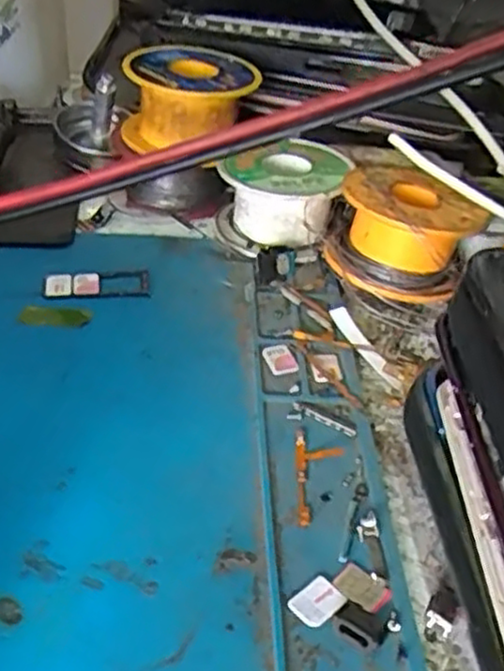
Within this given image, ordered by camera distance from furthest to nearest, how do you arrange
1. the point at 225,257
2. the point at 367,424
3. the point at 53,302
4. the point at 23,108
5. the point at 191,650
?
the point at 23,108 → the point at 225,257 → the point at 53,302 → the point at 367,424 → the point at 191,650

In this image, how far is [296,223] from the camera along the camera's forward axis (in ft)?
0.932

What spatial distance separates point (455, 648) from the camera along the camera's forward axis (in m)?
0.163

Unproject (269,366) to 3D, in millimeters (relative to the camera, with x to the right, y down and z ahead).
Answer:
(6, 10, 236)

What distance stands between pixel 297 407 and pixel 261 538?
0.051 m

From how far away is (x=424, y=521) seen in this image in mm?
192

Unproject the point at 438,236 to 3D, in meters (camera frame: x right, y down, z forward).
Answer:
(0.062, -0.033, 0.249)

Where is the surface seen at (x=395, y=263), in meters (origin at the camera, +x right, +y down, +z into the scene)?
(0.051, -0.025, 0.263)

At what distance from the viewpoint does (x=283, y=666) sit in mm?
154

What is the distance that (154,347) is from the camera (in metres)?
0.238

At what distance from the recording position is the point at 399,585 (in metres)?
0.174

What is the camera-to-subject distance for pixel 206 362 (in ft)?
0.772

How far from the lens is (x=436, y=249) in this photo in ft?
0.833

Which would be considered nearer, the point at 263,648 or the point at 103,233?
the point at 263,648

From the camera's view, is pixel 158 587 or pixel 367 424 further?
pixel 367 424

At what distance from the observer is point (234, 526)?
0.597ft

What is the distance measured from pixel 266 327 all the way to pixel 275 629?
0.115m

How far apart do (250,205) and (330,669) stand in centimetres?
17.8

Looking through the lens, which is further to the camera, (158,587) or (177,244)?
(177,244)

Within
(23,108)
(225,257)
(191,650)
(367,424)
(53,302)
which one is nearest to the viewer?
(191,650)

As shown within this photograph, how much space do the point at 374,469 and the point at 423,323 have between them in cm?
7.2

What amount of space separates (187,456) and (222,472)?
0.012m

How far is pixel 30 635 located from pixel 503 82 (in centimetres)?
26.6
